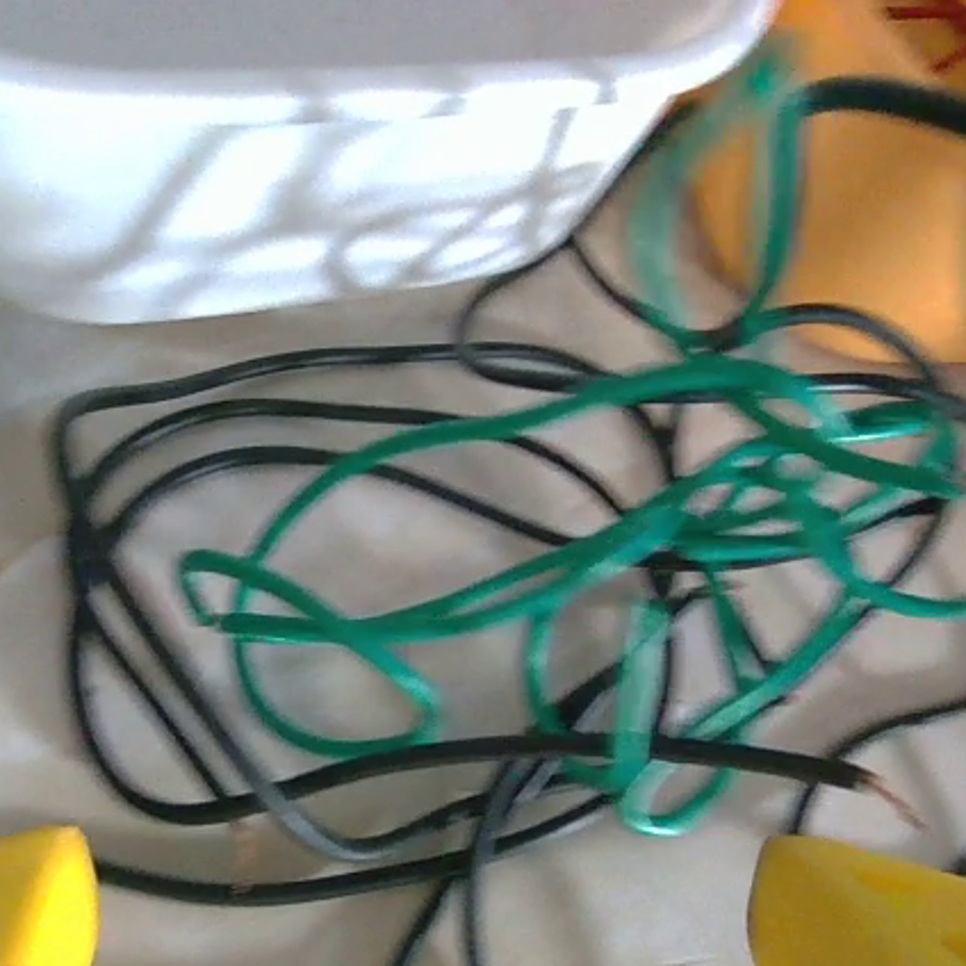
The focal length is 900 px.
(1) How far left or right should I steer the arm to line up with the white tub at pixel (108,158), in centimeters? No need to be exact.
Solution: left: 4 centimetres
(2) How far forward is the white tub, measured from the fingertips along where the gripper points, in centimeters? No need to be exact.
Solution: 6 centimetres
(3) End effector frame, image vertical: up or down toward the white tub?
Solution: up
